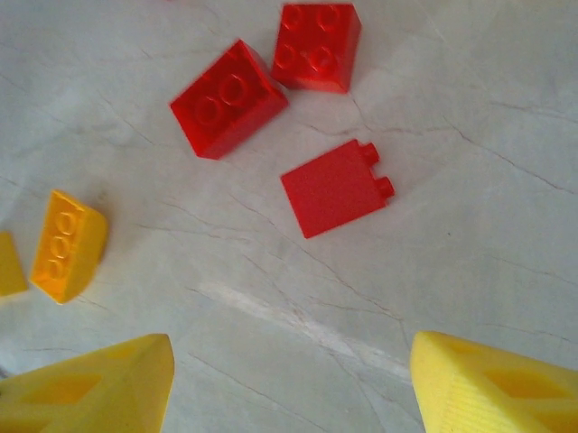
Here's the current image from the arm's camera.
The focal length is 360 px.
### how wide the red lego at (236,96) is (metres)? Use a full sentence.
Width-wise, the red lego at (236,96) comes in at 0.049 m.

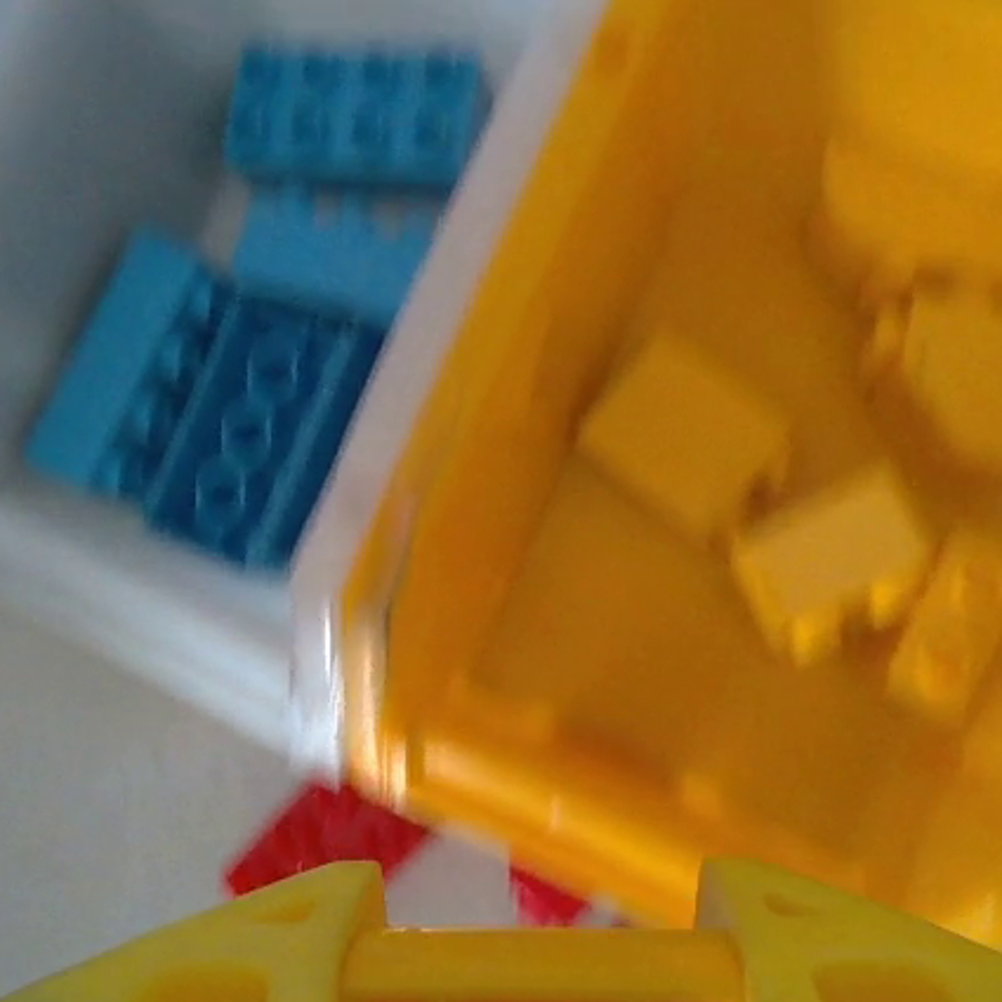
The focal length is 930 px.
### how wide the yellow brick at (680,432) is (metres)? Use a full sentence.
Width-wise, the yellow brick at (680,432) comes in at 0.040 m.

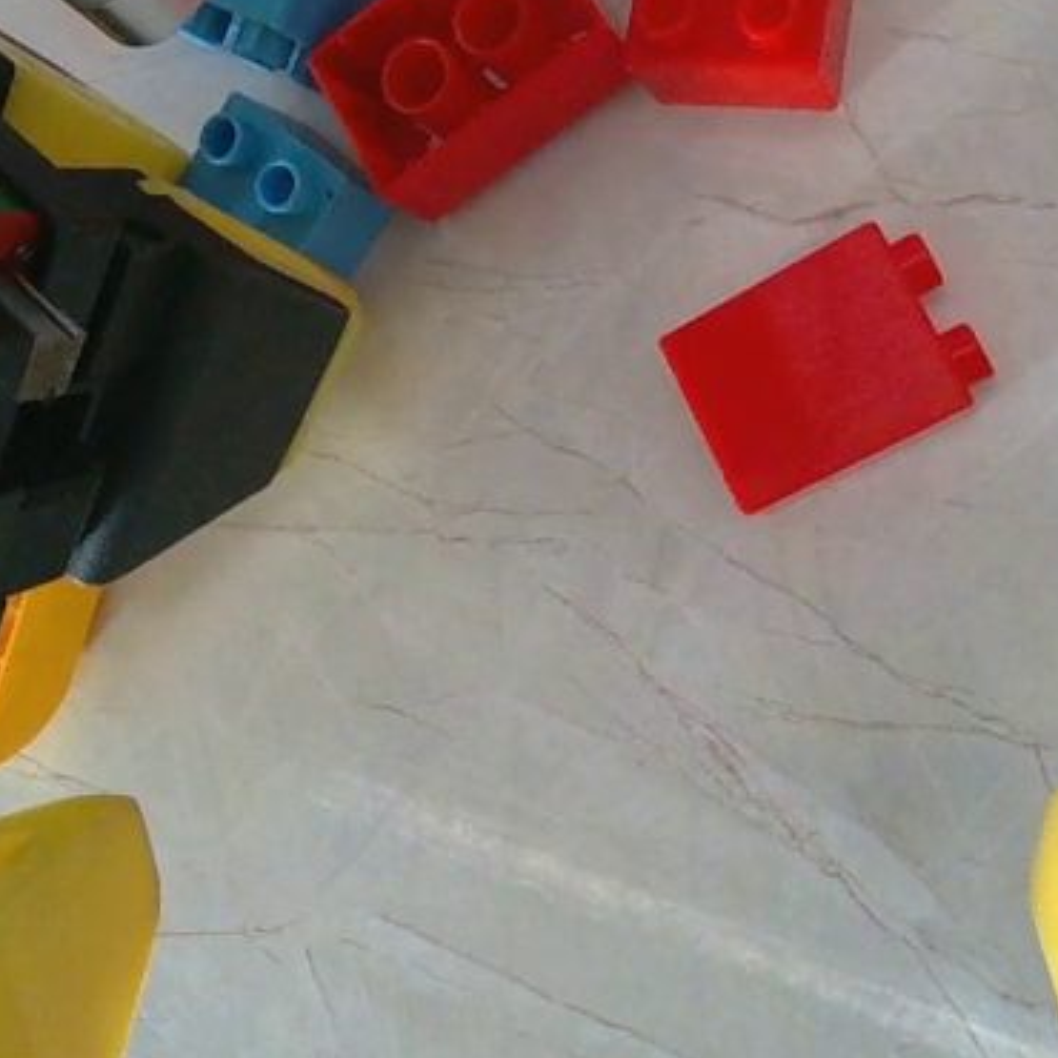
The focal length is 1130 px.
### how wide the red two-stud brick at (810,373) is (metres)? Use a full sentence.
Width-wise, the red two-stud brick at (810,373) comes in at 0.037 m.

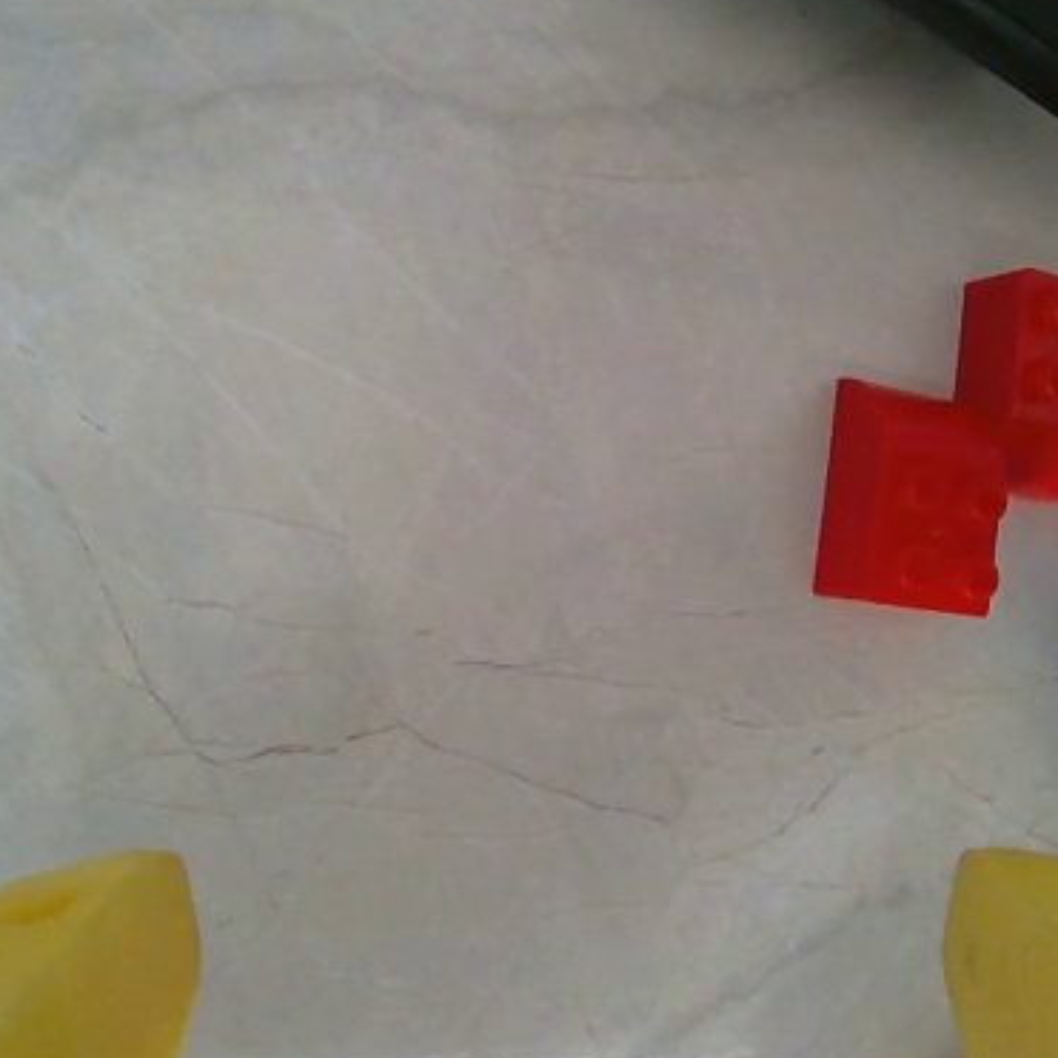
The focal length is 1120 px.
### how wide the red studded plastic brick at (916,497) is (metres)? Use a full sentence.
Width-wise, the red studded plastic brick at (916,497) comes in at 0.036 m.

